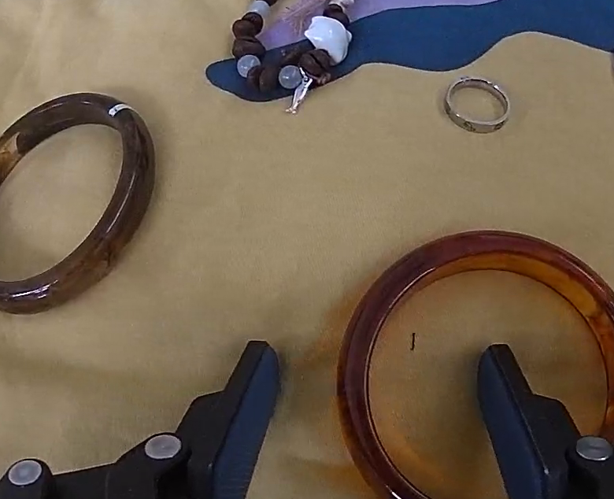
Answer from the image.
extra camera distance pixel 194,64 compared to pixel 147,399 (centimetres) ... 5
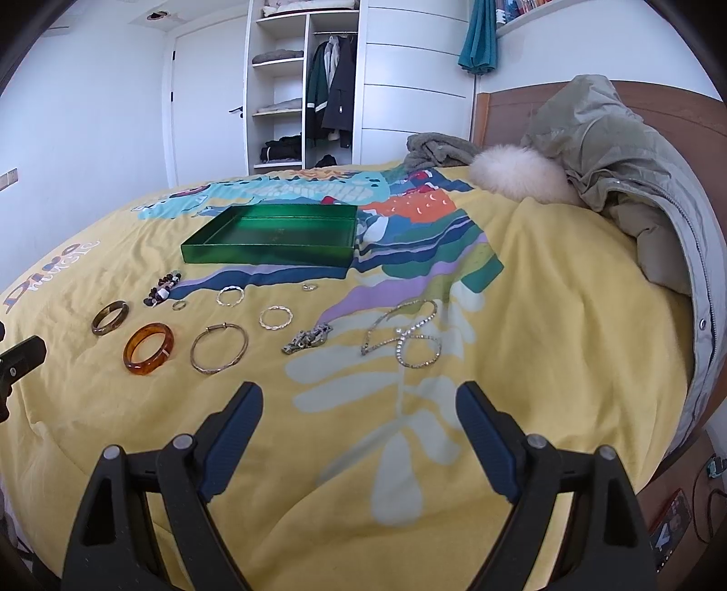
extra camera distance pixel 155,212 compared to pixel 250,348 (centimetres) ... 42
